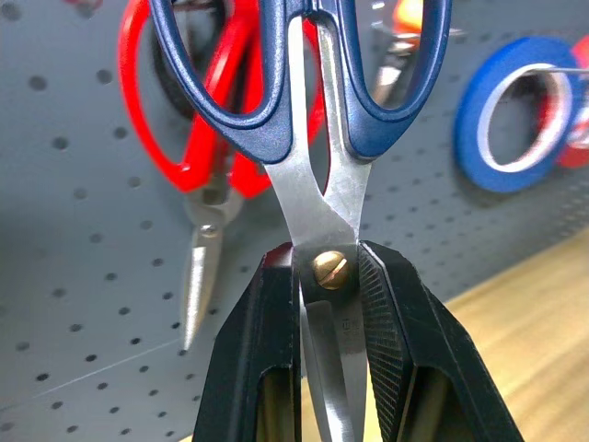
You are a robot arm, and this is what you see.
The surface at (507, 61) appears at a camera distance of 27.1 cm.
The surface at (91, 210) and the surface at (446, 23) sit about 18.4 cm from each other.
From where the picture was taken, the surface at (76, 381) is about 23.9 cm away.
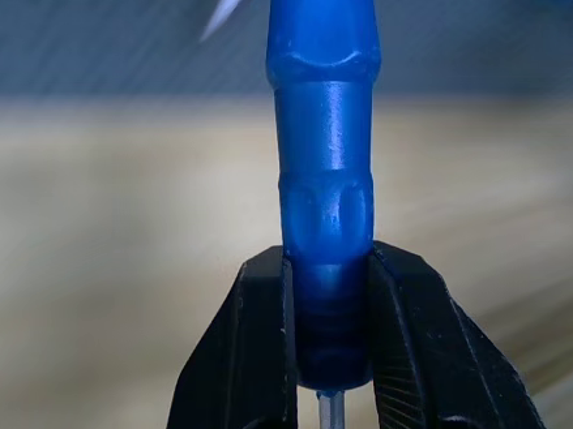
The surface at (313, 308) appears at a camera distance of 9.1 cm.
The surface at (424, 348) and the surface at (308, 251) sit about 3.0 cm from each other.
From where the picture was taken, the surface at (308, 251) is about 9.1 cm away.
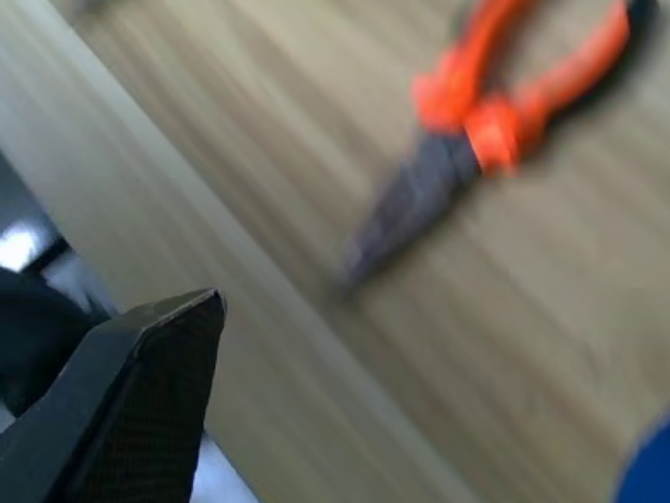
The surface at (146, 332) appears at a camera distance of 7.9 cm.
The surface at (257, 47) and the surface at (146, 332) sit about 20.5 cm from each other.
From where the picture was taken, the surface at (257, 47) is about 26.3 cm away.
